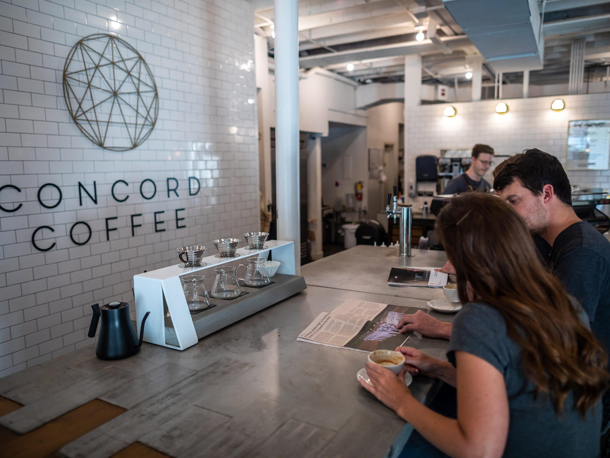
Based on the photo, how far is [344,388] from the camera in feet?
4.97

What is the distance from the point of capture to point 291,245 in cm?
282

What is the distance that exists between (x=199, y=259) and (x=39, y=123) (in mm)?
1779

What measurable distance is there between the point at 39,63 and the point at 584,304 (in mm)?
3383

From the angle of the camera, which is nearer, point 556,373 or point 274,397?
point 556,373

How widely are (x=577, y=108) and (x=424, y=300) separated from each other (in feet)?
19.9

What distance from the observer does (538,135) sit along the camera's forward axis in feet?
23.4

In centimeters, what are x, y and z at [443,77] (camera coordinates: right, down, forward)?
(315, -343, 982)

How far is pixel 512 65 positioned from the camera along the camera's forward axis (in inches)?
247

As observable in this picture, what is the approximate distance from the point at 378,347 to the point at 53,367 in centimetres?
130

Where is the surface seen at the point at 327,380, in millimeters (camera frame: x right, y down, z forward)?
(82, 548, 1574)

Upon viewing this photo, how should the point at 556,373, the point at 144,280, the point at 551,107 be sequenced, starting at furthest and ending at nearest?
the point at 551,107
the point at 144,280
the point at 556,373

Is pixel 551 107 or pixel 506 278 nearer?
pixel 506 278

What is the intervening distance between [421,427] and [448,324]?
2.61 feet

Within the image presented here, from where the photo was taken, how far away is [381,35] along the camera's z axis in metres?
6.70

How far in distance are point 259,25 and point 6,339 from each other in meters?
4.77

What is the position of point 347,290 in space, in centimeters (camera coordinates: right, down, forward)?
(27, 39, 275)

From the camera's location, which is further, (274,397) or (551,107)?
(551,107)

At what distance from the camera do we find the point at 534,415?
3.93 feet

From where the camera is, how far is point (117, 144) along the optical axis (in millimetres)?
3440

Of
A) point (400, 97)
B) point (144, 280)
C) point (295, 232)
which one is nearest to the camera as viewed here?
point (144, 280)

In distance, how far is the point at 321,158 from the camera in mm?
10385

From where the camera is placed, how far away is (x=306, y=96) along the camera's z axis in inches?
311
